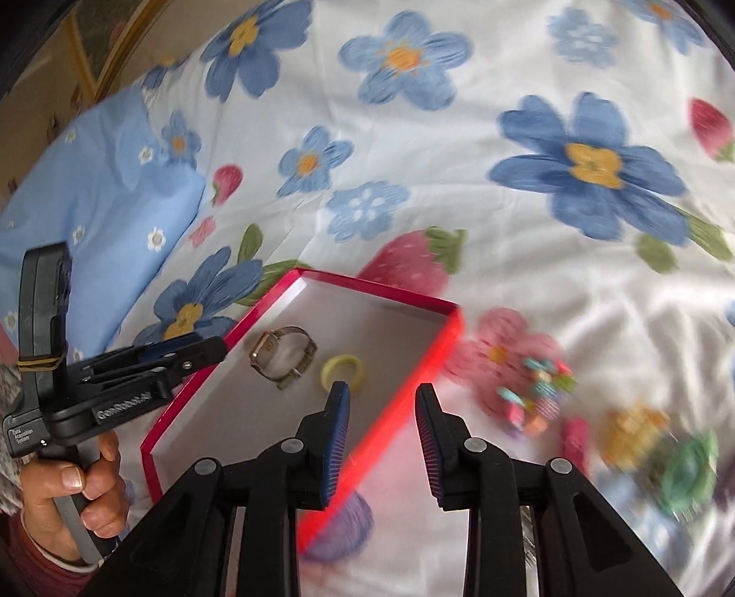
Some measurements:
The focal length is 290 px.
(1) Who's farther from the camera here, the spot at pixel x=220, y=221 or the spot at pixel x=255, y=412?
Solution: spot at pixel x=220, y=221
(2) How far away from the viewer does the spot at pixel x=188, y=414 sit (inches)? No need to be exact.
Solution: 10
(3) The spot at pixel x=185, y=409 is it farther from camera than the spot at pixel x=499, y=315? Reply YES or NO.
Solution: YES
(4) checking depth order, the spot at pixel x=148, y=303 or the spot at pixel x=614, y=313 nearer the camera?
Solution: spot at pixel x=614, y=313
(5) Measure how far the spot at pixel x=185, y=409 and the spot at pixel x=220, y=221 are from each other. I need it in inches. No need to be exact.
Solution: 15
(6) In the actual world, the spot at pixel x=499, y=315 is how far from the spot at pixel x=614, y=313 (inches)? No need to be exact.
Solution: 4
